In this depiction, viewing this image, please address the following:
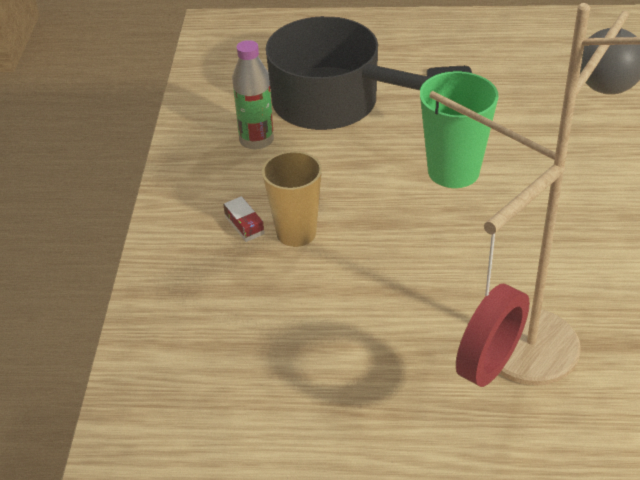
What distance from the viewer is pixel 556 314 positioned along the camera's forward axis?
4.160 ft

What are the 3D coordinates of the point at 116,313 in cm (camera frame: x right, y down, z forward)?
(-25.6, 9.3, 129.7)

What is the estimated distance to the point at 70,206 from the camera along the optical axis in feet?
9.375

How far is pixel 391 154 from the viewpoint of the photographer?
1507 mm

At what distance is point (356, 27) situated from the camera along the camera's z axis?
1.599m

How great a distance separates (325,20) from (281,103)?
0.163m

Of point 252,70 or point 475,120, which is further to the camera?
point 252,70

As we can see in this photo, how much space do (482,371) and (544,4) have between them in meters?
2.744

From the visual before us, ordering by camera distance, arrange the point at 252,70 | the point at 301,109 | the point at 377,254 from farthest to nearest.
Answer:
the point at 301,109
the point at 252,70
the point at 377,254

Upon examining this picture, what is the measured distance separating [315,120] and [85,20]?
225.6cm

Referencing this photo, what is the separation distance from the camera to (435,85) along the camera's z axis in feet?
3.787

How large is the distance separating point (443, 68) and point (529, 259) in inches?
17.19

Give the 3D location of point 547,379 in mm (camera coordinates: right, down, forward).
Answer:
(261, 160, 1181)

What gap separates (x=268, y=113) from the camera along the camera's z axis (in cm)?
149.8

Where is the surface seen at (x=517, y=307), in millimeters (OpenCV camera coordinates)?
(202, 69, 1055)

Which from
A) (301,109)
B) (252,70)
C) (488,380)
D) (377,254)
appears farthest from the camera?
(301,109)

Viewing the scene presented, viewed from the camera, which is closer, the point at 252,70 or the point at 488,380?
the point at 488,380

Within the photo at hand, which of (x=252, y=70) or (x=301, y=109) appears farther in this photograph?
(x=301, y=109)

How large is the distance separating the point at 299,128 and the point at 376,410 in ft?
1.773

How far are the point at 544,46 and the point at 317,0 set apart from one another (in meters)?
2.016

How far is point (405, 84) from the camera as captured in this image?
4.809 feet

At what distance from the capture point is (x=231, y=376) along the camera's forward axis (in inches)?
47.88

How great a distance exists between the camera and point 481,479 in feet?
3.612
